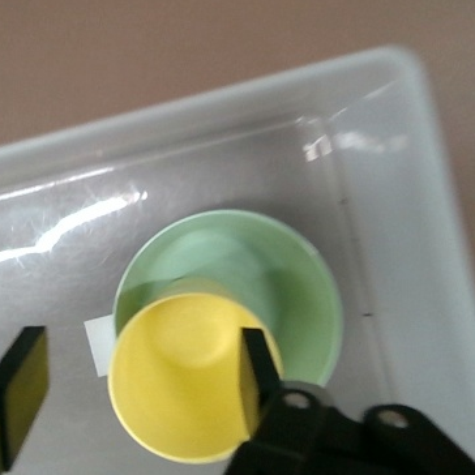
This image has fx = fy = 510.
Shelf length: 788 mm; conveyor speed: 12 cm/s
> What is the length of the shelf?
788 mm
> Find how much the cup at (178, 396) is above or below the end effector axis, per the wrist camera. Use centimeters. Tell me briefly.
Roughly 6.1 centimetres down.
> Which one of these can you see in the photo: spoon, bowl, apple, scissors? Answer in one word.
bowl
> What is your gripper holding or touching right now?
a yellow cup
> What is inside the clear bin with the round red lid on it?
The bin has no lid; it's open.
